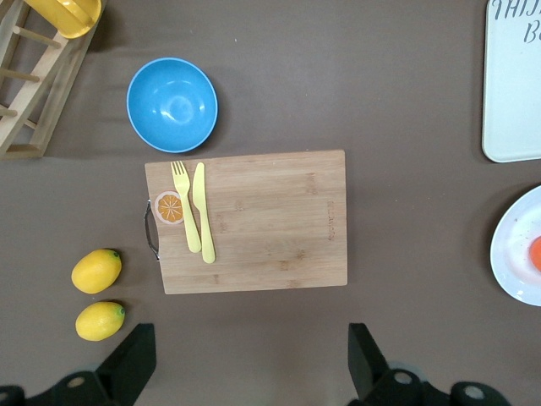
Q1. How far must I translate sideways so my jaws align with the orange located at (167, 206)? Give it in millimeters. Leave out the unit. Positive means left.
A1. +168

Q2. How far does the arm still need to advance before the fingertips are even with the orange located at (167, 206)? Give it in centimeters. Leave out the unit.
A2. 39.0

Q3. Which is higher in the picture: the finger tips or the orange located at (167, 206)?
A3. the orange located at (167, 206)

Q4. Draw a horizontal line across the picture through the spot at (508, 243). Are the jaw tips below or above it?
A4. below

